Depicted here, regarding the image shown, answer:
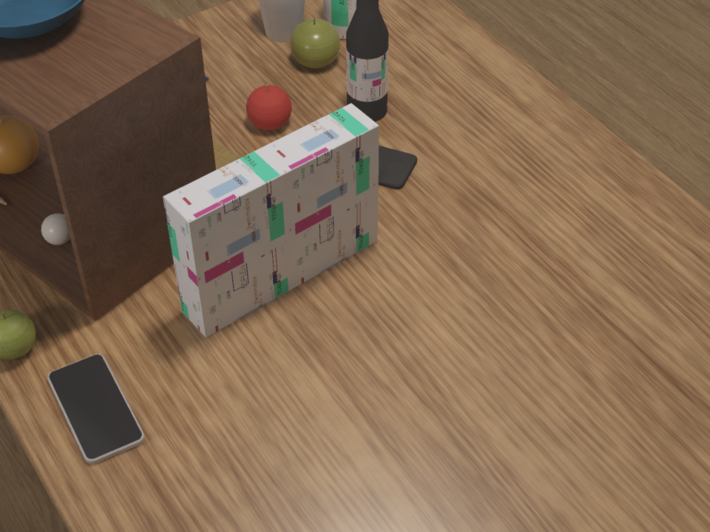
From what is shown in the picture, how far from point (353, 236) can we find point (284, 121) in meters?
0.27

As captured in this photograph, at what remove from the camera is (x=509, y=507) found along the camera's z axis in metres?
1.31

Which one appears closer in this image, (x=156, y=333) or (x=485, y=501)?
(x=485, y=501)

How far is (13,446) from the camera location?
2.12 metres

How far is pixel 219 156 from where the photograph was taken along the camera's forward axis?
1711 millimetres

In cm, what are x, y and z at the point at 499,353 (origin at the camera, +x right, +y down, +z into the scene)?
(17.7, 10.7, 146.2)

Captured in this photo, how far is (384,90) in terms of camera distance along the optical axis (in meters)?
1.74

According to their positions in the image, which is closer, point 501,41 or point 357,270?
point 357,270

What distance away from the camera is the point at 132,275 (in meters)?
1.51

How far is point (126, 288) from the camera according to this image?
1515mm

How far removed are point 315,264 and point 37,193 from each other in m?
0.41

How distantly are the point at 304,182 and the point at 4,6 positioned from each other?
16.36 inches

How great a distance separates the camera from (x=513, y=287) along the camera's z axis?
1.54 metres

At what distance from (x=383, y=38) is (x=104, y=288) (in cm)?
52.7

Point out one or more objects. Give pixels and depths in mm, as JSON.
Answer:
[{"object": "ball", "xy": [55, 229], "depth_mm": 1548}]

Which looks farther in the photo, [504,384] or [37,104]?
[504,384]

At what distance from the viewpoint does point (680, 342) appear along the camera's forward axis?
57.98 inches

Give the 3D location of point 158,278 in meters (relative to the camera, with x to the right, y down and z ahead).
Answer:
(-0.254, 0.017, 1.550)
